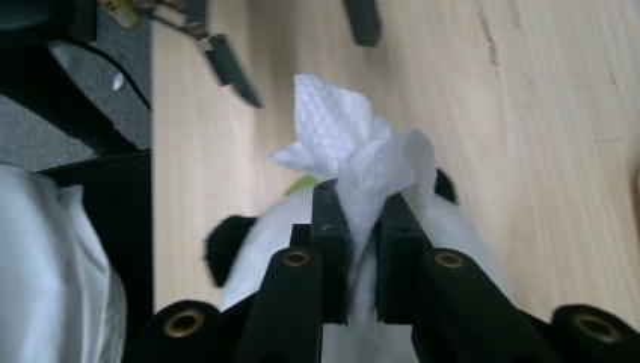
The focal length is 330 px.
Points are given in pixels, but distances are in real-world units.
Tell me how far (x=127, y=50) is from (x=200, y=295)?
1.068 m

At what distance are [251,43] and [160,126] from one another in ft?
0.313

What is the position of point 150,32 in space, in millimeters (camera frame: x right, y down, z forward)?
(-535, -468, 1028)

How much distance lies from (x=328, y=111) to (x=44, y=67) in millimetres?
329

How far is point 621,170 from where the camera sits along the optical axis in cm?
22.5

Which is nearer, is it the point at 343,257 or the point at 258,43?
the point at 343,257

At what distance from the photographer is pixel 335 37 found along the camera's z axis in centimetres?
25.7

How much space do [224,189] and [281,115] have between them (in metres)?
0.069

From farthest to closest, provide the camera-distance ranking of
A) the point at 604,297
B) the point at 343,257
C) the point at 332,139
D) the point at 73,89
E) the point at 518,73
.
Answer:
the point at 73,89
the point at 518,73
the point at 604,297
the point at 332,139
the point at 343,257

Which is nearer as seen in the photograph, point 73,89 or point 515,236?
point 515,236

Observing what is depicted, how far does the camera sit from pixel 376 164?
9.3 cm

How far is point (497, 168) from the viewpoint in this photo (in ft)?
0.753

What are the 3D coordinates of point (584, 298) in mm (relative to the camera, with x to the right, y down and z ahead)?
(171, 76, 210)

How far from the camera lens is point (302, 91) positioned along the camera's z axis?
0.119 meters

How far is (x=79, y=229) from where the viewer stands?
1.016 ft

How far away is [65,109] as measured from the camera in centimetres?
36.5

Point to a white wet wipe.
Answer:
(355,148)

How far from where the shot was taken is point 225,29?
0.863 feet
